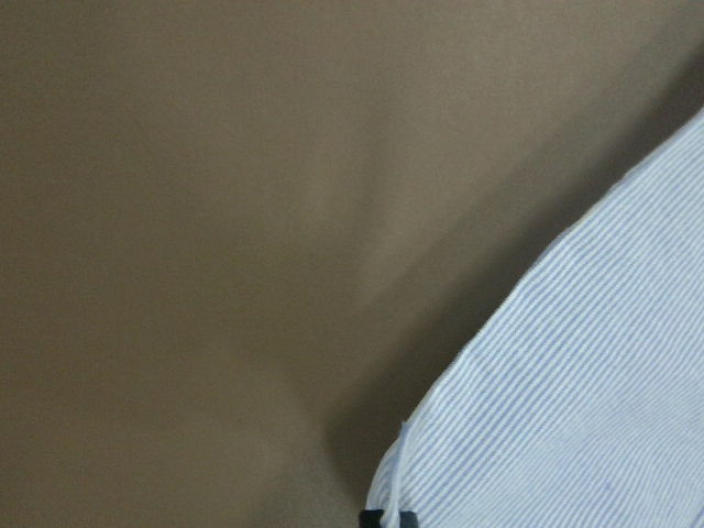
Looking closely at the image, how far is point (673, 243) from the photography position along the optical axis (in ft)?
0.642

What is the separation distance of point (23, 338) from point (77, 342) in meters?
0.016

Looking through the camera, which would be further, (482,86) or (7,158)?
(482,86)

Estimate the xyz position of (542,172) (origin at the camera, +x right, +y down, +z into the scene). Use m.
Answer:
(0.071, -0.035, 0.191)

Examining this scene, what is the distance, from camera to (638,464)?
0.647 feet

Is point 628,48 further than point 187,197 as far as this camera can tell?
Yes

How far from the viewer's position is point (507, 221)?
190 mm

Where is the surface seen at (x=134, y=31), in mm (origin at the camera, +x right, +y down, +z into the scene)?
(-68, -74, 159)

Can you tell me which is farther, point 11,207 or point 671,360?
point 671,360

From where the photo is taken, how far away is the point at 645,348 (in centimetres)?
19.3

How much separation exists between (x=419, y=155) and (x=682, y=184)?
0.102 metres

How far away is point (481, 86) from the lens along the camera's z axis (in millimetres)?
184

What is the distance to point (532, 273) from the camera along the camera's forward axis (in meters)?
0.177

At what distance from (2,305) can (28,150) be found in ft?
0.161

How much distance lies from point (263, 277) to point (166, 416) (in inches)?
2.22

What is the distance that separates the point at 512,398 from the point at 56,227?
0.521ft

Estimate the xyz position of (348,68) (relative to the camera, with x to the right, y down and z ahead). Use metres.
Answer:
(-0.002, -0.068, 0.176)

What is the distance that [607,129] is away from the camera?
195mm

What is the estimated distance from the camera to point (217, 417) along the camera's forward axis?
0.577 ft

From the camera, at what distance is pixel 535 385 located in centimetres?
17.6

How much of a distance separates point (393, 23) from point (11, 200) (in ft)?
0.450
